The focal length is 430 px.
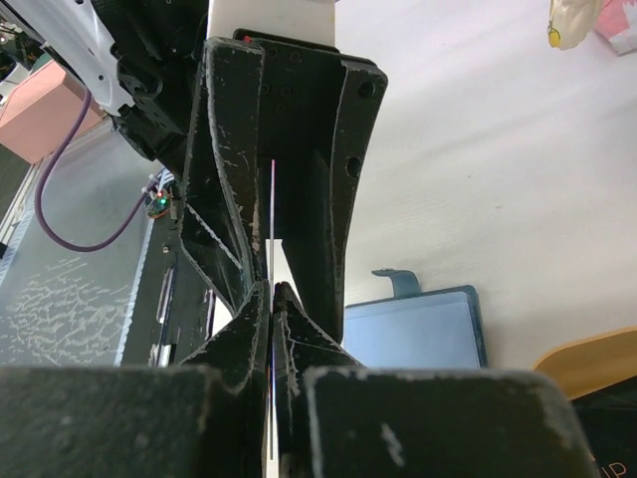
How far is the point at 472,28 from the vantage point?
0.502 meters

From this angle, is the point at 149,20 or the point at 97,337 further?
the point at 97,337

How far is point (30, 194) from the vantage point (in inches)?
33.13

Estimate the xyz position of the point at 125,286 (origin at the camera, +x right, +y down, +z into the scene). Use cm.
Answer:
(-24.3, 6.0, 52.0)

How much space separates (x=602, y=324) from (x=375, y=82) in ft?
0.722

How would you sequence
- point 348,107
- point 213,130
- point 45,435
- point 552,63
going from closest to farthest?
point 45,435, point 213,130, point 348,107, point 552,63

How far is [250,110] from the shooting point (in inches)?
6.39

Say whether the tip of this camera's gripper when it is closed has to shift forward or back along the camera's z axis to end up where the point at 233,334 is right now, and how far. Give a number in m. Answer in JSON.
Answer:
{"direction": "back", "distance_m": 0.054}

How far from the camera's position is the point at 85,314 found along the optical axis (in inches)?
20.75

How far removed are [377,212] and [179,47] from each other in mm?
235

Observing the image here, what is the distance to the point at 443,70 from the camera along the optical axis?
48.4cm

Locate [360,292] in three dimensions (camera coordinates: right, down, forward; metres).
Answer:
(0.035, 0.046, 0.375)

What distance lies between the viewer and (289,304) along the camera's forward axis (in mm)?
118

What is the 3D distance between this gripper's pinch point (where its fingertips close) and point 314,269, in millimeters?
40

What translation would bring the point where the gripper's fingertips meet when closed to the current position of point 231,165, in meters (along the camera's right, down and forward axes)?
(-0.017, -0.045, 0.014)

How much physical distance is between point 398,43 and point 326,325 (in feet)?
1.566

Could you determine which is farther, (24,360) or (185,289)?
(24,360)

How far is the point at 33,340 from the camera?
1.796 feet

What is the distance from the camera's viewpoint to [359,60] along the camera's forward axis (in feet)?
0.616

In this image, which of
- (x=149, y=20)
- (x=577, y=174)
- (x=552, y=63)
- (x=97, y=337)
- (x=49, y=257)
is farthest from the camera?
(x=49, y=257)

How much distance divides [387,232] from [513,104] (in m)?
0.168

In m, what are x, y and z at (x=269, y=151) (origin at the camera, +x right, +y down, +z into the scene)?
(-0.023, -0.040, 0.195)

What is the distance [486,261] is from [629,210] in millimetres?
98

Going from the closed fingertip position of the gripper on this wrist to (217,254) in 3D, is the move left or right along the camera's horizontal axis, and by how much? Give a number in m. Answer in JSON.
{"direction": "left", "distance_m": 0.031}

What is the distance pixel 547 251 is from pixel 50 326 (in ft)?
1.911

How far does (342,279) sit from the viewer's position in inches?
7.08
